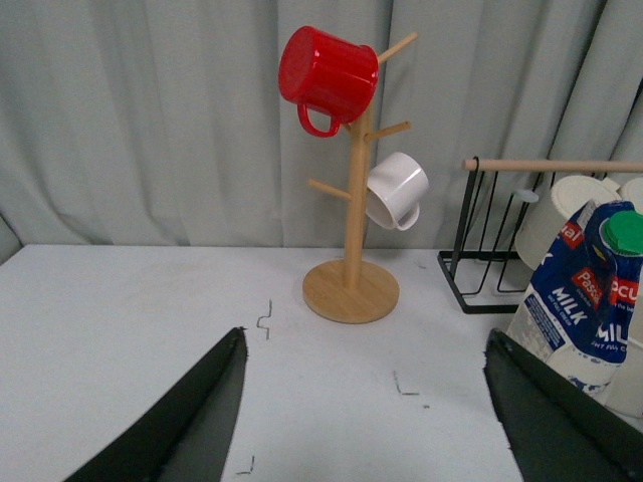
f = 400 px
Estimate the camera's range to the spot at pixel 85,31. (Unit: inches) 17.1 in
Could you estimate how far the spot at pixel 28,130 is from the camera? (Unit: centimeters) 50.7 cm
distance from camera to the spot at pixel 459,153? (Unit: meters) 0.539 m
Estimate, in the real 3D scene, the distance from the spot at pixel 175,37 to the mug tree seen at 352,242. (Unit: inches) 11.9 in
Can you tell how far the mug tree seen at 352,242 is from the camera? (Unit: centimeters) 48.1 cm
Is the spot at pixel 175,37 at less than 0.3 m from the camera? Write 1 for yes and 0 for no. 0
